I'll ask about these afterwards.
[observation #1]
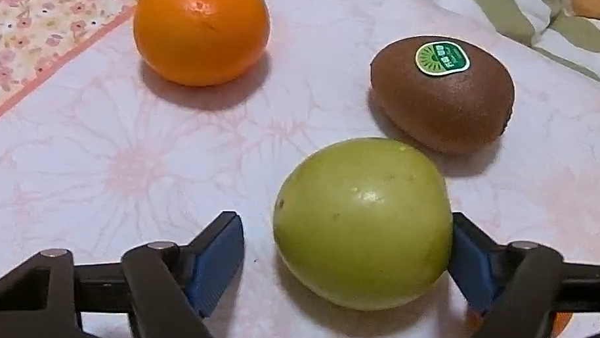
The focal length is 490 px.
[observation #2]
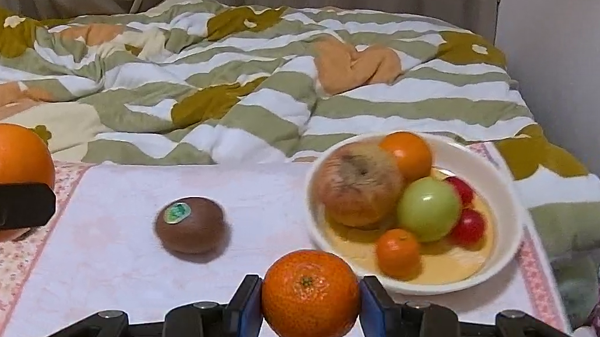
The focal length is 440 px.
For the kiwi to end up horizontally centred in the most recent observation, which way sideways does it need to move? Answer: right
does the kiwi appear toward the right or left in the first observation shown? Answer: right
